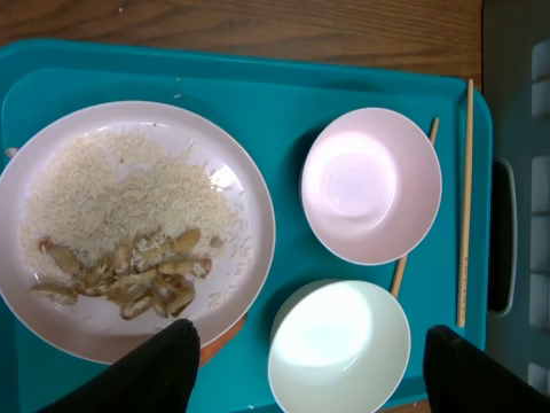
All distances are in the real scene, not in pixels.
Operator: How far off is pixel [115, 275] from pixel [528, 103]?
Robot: Roughly 0.365 metres in a straight line.
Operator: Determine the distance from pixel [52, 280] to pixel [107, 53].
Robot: Roughly 0.162 metres.
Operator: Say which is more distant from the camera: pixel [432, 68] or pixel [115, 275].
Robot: Pixel [432, 68], I'd say.
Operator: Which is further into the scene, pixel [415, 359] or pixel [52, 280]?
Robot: Pixel [415, 359] is the farther one.
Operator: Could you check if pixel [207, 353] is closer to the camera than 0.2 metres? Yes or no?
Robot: No
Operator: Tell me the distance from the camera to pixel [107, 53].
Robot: Roughly 0.268 metres from the viewpoint.
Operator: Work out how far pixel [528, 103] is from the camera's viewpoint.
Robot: 0.306 metres, roughly.
